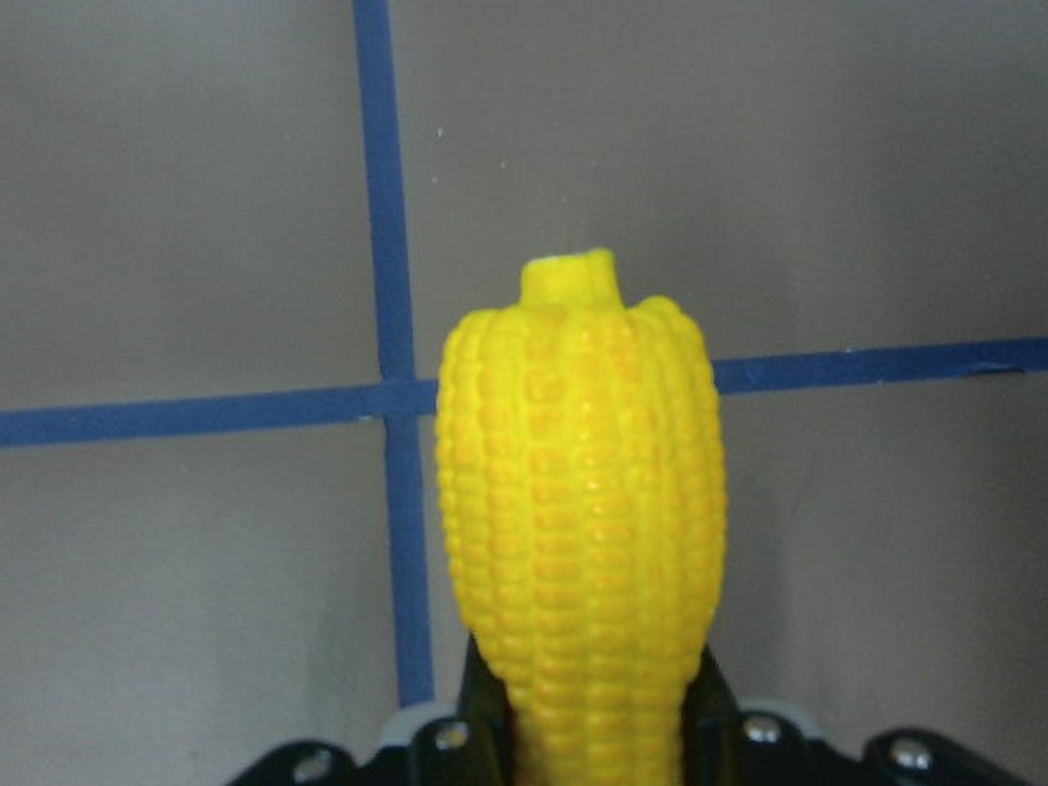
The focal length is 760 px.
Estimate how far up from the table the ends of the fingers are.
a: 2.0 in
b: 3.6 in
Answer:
a
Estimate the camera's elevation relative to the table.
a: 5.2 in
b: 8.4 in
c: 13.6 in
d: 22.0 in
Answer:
b
